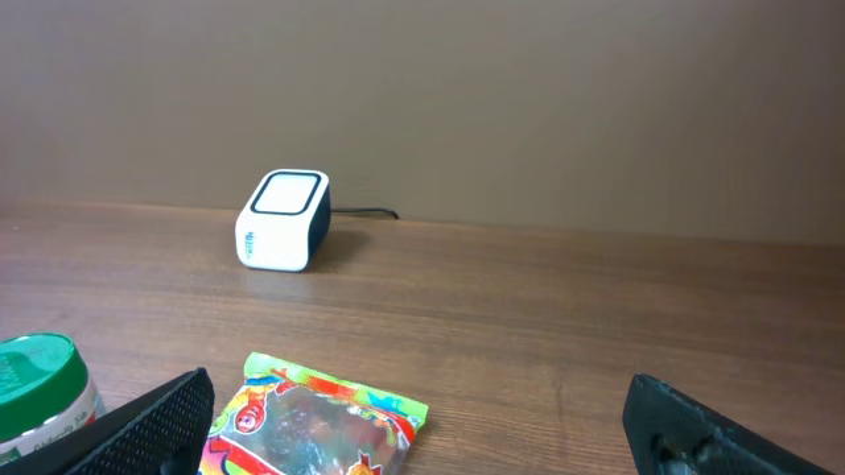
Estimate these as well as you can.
The TCP must translate sideways to align with the can, by 206 mm to the left.
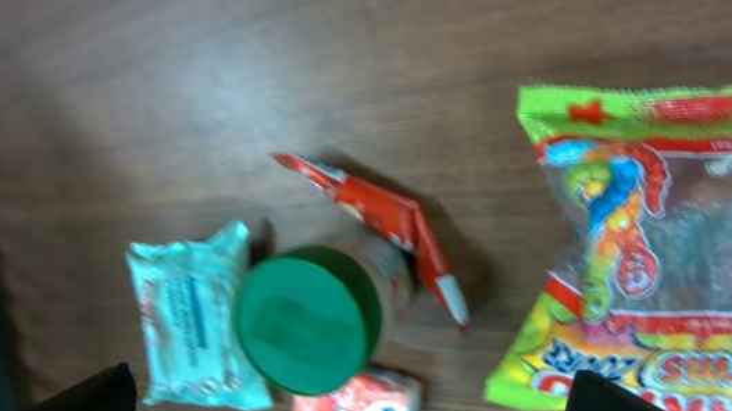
The TCP must translate sideways to align with the red Nescafe stick sachet, by 20 mm to the right.
